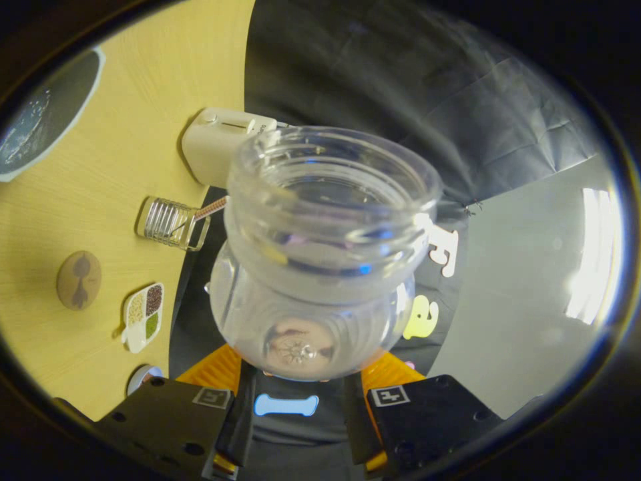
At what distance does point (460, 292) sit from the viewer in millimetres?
1076

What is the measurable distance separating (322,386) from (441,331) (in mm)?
710

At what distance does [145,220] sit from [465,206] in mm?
1711

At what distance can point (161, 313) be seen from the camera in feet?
1.197

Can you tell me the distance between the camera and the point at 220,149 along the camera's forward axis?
329 millimetres

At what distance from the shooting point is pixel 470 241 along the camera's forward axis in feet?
4.018

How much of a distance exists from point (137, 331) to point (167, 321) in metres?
0.221

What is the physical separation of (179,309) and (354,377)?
29.33 inches

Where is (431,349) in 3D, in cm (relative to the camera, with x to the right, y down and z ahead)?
(59.5, 63.4, 90.2)

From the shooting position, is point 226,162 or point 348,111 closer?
point 226,162

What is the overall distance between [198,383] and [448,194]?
1.529m

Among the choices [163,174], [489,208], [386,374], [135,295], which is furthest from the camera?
[489,208]

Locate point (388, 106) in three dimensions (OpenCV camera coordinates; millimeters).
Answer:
(321, -690, 775)

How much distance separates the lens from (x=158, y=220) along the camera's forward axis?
0.276 m

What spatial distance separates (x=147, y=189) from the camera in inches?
10.64

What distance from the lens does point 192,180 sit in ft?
1.471

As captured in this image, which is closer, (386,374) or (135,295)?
(386,374)

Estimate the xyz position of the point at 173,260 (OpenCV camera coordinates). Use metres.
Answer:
(-0.362, 0.053, 0.452)

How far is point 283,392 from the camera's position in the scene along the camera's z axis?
61.9cm

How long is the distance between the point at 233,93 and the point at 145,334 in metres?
0.739

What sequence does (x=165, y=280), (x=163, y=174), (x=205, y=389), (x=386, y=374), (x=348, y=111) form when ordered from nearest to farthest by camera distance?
1. (x=205, y=389)
2. (x=386, y=374)
3. (x=163, y=174)
4. (x=165, y=280)
5. (x=348, y=111)

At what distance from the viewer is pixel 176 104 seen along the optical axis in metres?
0.238

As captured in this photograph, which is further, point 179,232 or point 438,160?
point 438,160
